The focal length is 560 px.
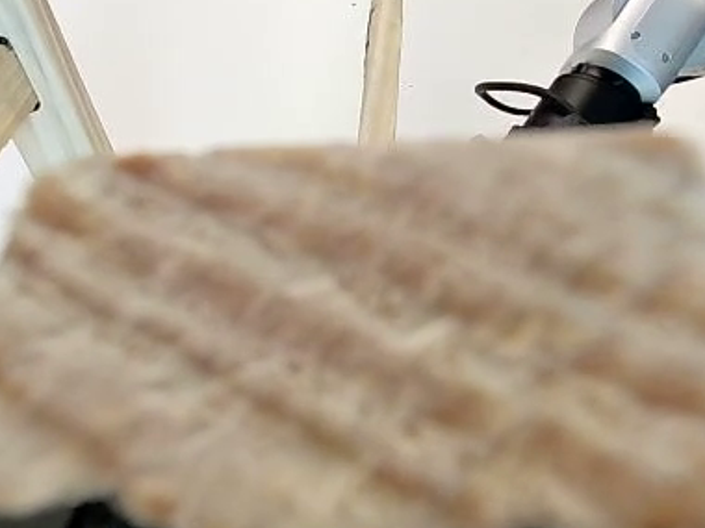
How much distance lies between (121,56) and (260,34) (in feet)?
0.399

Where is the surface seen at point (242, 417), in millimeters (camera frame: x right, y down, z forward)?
(-11, 16, 57)

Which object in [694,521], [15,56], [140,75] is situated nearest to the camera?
[694,521]

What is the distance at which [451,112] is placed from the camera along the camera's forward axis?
449 mm

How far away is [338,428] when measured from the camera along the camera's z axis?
54 mm

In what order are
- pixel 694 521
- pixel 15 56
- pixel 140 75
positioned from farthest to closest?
pixel 140 75 > pixel 15 56 > pixel 694 521

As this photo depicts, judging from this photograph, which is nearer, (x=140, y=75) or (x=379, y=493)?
(x=379, y=493)

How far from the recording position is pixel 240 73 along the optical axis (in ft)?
1.557

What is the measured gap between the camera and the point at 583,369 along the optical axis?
0.058 meters

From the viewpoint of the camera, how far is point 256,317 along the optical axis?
61 mm

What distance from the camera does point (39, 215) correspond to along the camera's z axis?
2.70 inches

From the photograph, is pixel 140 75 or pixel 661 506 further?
pixel 140 75

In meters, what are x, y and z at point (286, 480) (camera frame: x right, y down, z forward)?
(-0.006, 0.021, 0.053)

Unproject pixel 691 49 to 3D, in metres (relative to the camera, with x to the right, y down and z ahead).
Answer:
(0.183, -0.116, 0.317)

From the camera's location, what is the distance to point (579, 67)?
315mm

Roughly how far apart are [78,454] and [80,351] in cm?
1.1

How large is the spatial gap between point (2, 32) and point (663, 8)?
31.2 centimetres

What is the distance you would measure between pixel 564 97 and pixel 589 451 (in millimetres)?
296

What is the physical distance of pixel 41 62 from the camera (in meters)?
0.177

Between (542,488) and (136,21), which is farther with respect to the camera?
(136,21)

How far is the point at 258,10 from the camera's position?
1.782 feet

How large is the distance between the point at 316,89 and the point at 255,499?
0.443 metres

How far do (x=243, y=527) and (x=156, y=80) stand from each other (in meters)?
0.473
